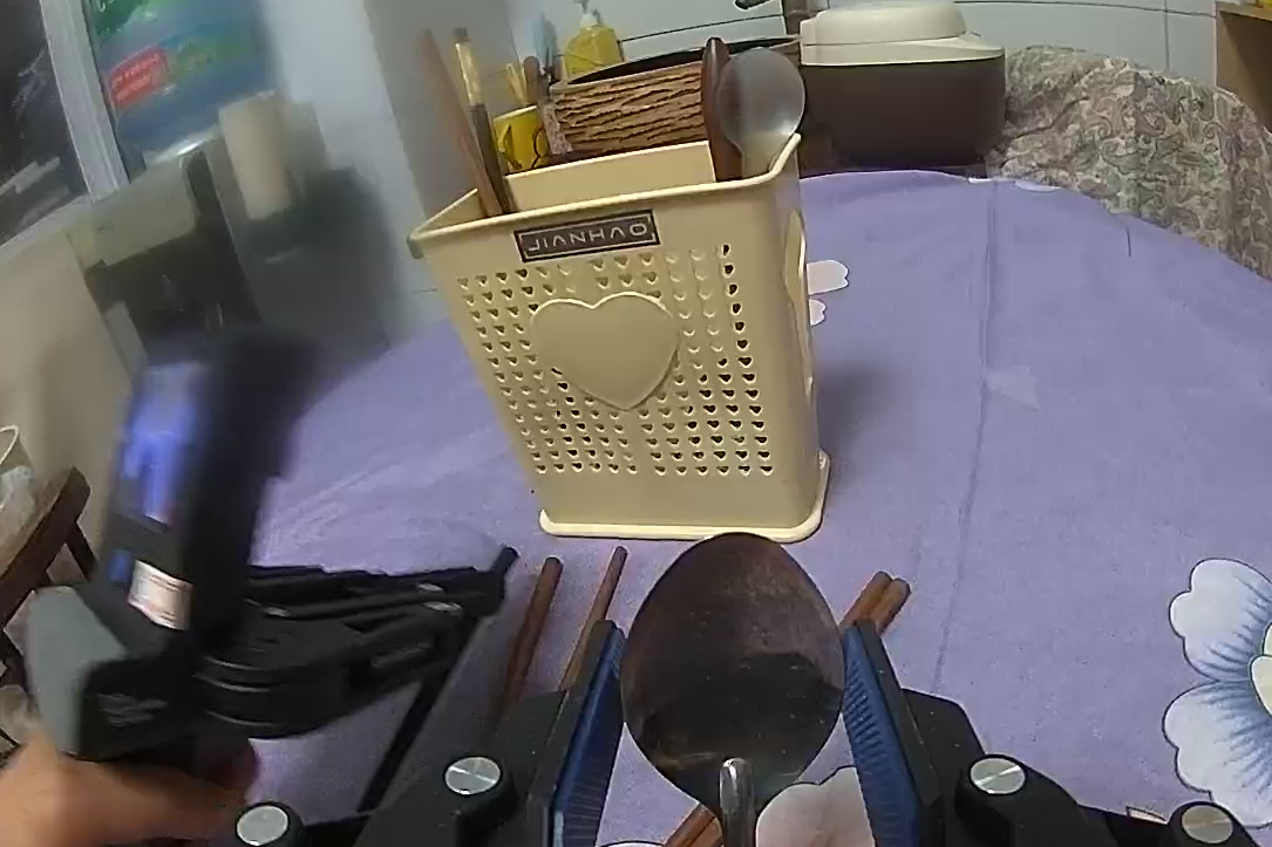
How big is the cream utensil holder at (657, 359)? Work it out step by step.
Physical span ≈ 16.7 cm
Edges: (601, 158), (636, 536)
Apparent span = sqrt((636 - 601)^2 + (536 - 158)^2) = 380 px
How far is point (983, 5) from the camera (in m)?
0.981
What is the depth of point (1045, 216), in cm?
51.8
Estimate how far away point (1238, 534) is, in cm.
25.0
